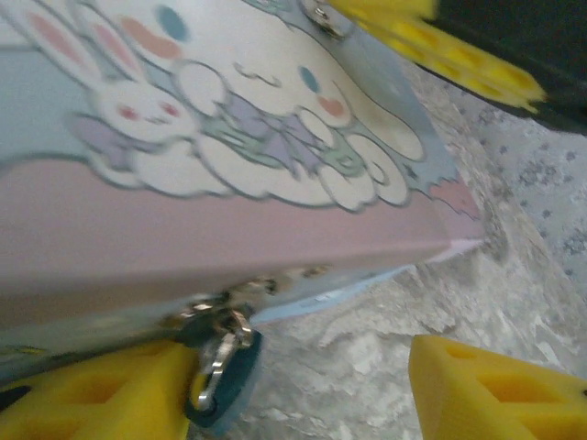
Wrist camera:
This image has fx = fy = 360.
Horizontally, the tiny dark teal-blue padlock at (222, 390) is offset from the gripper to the left.
